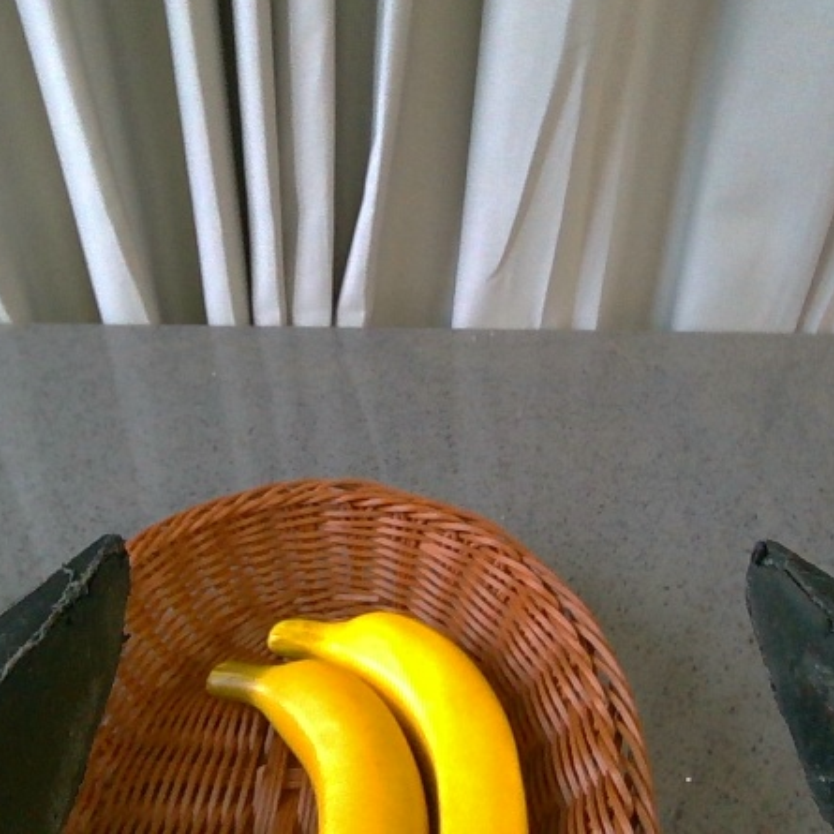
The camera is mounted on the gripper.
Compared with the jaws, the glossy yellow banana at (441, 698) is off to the right.
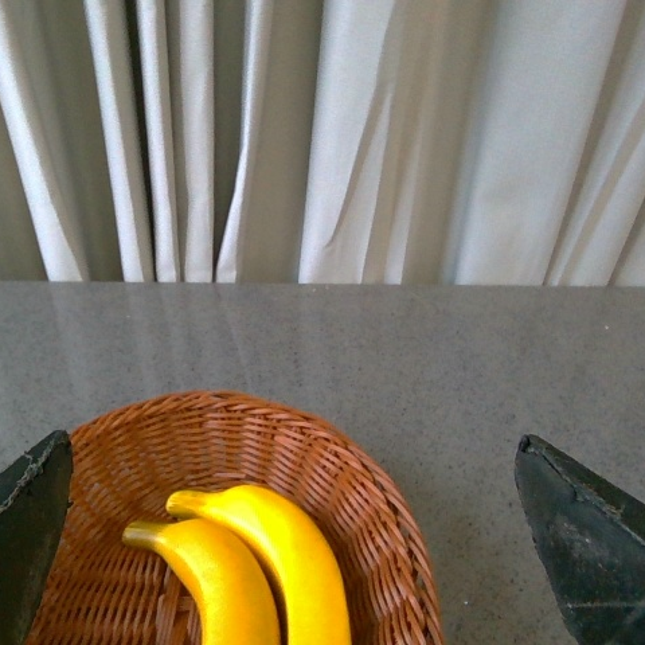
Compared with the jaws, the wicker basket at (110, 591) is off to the left.
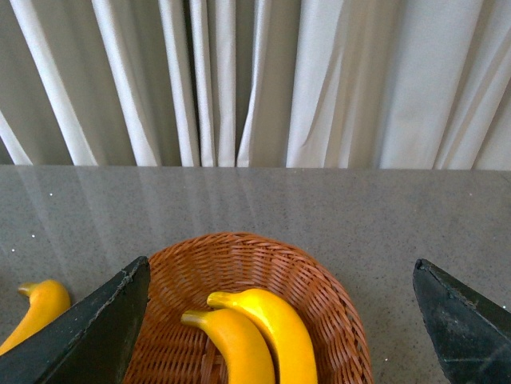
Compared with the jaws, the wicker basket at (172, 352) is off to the left.
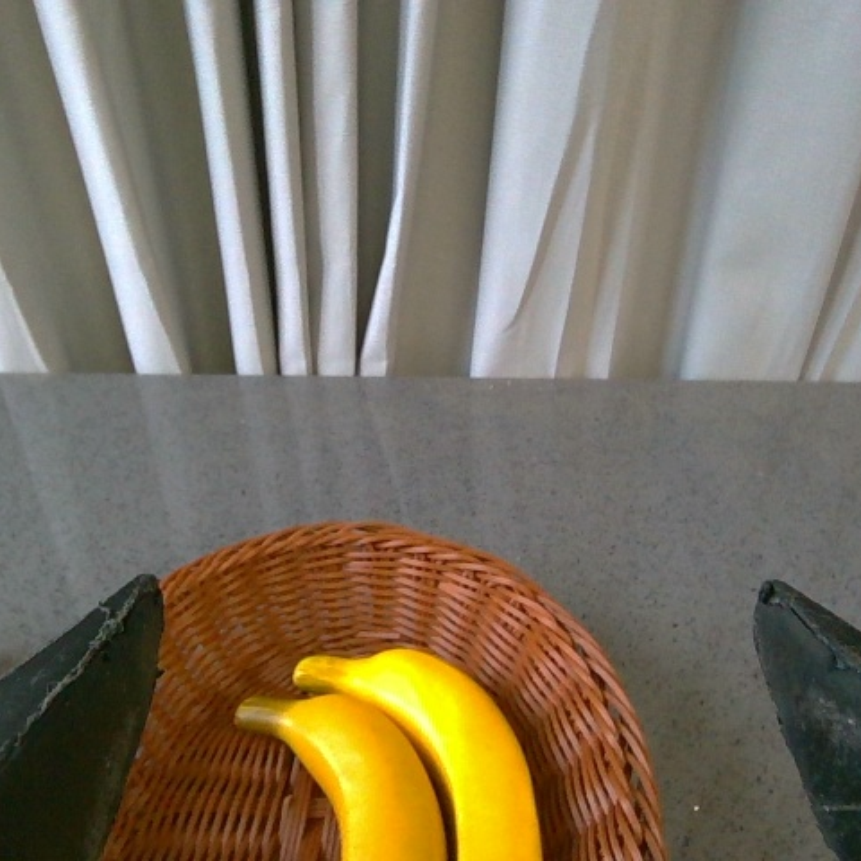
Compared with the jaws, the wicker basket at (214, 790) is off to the left.
